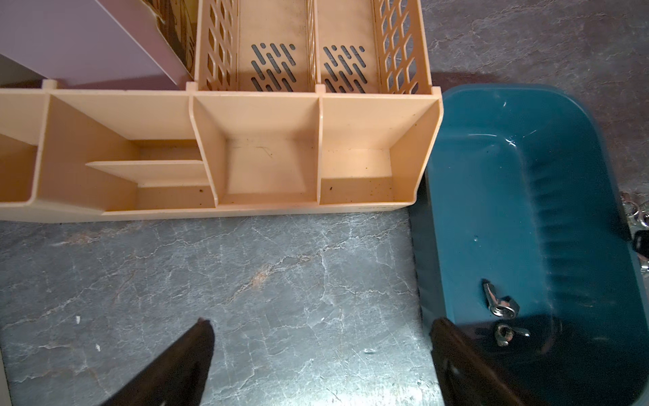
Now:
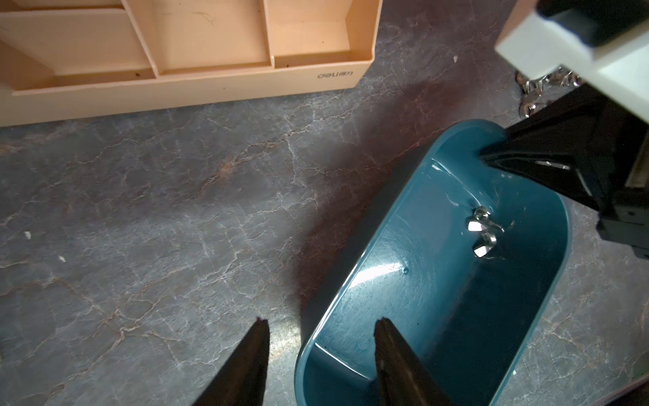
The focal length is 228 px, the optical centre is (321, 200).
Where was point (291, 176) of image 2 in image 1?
[321, 292]
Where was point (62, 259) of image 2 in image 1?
[98, 348]
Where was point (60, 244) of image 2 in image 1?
[100, 332]
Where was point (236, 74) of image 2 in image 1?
[284, 208]
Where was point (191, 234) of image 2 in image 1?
[215, 340]
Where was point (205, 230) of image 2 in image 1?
[229, 339]
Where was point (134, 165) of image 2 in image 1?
[180, 264]
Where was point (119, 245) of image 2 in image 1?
[149, 342]
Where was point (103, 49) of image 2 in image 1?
[179, 175]
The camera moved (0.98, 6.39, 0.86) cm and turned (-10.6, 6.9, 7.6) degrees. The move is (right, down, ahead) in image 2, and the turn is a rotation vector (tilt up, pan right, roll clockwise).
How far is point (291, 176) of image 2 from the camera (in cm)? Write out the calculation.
Same point in image 1: (321, 292)
Lens distortion: small, but non-square pixels can throw off triangulation
Estimated depth ≈ 22.0 cm
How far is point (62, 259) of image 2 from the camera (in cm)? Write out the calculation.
Same point in image 1: (98, 348)
Lens distortion: small, but non-square pixels can throw off triangulation
Estimated depth ≈ 18.3 cm
